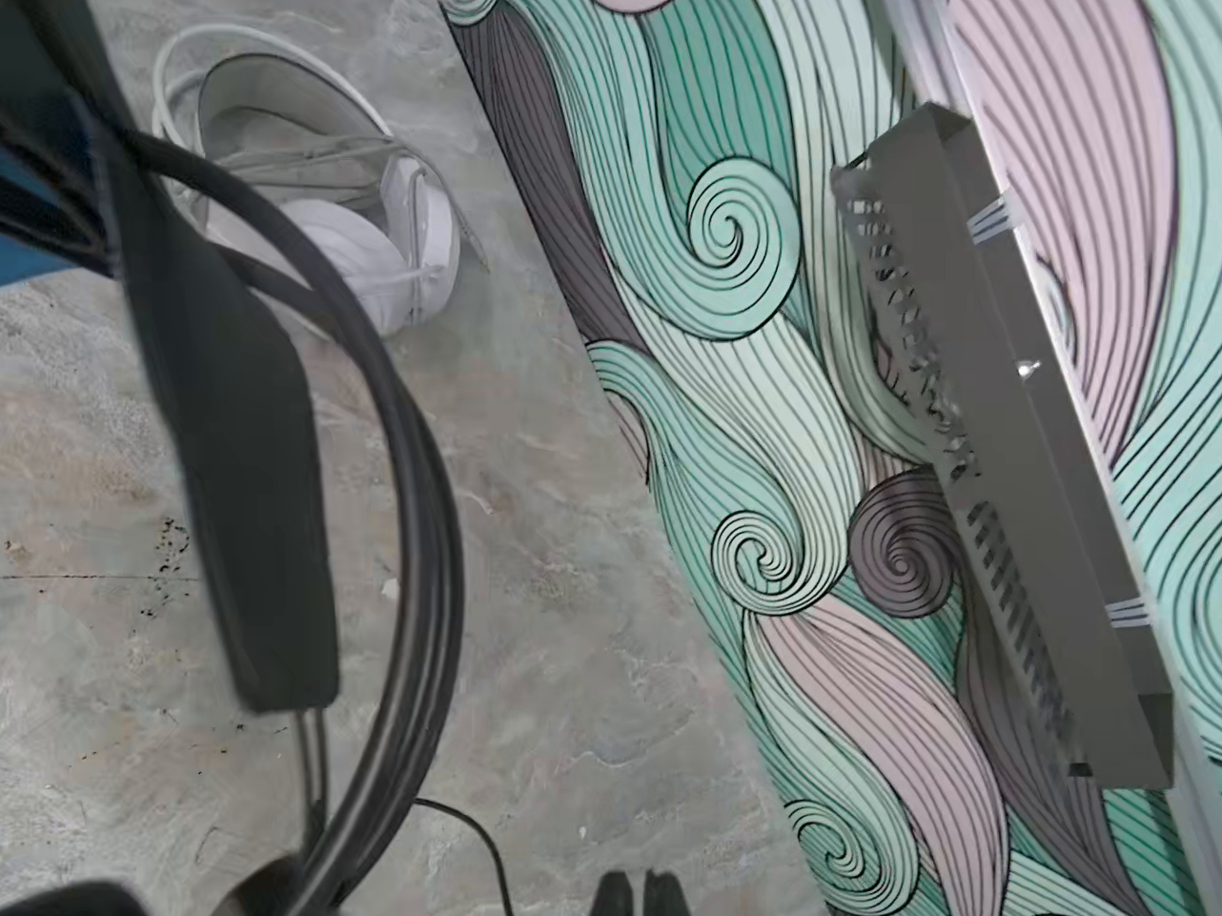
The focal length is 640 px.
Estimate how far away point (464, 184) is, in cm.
63.0
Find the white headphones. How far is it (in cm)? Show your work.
Pixel: (396, 264)
Opposite edges: (172, 37), (453, 285)
Span in pixels = √((453 - 172)² + (285 - 37)²) = 375 px
True span ≈ 26.4 cm
Distance = focal length · true span / span in pixels = 640 · 26.4 / 375 = 45.1 cm
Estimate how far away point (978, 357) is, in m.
0.366
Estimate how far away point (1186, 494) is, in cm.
45.5
